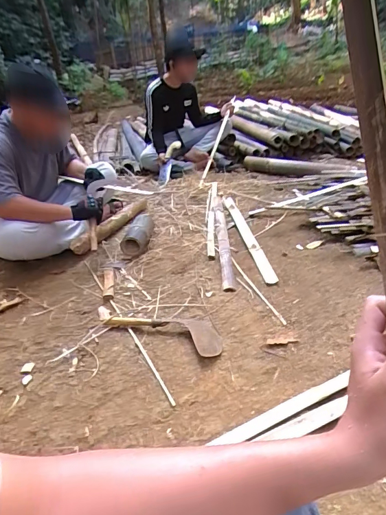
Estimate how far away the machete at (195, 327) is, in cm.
116.3
